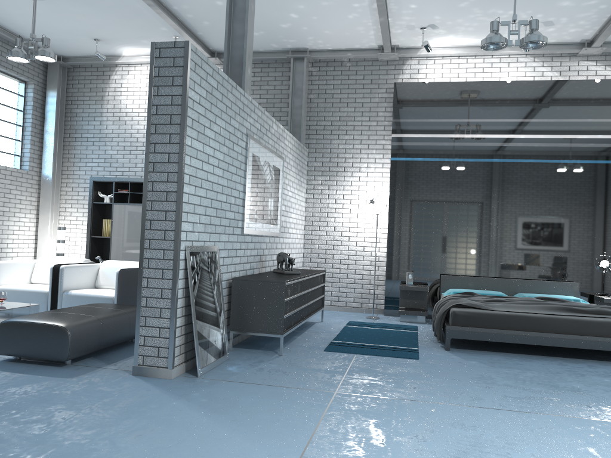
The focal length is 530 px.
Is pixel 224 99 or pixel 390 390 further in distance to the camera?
pixel 224 99

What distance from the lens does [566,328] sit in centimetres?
522

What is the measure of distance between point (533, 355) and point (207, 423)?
3773mm

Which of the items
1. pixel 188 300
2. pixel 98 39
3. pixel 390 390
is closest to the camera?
pixel 390 390

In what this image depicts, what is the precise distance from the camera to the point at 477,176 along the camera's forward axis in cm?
766

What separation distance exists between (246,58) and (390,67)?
11.3 feet

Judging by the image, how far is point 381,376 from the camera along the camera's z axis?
4.23 m

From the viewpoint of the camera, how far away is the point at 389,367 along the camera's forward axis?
14.9 feet

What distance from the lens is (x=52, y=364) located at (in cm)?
412

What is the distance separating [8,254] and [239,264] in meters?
5.12

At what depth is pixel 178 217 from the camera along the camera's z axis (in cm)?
389

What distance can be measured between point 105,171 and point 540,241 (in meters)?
7.01

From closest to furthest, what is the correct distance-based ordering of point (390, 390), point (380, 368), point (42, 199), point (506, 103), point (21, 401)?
1. point (21, 401)
2. point (390, 390)
3. point (380, 368)
4. point (506, 103)
5. point (42, 199)

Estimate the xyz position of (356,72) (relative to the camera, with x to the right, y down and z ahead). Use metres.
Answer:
(0.79, -2.43, 8.22)

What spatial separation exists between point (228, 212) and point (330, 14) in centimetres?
342

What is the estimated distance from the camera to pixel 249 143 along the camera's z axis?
211 inches

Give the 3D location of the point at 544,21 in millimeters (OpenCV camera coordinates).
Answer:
(3054, -2650, 6762)

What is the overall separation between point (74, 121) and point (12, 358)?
19.5 ft

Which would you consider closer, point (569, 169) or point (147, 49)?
point (569, 169)

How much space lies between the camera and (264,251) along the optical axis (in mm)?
6123

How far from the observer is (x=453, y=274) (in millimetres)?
7685

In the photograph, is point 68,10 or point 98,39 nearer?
point 68,10

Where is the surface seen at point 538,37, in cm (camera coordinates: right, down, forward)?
(229, -188, 521)
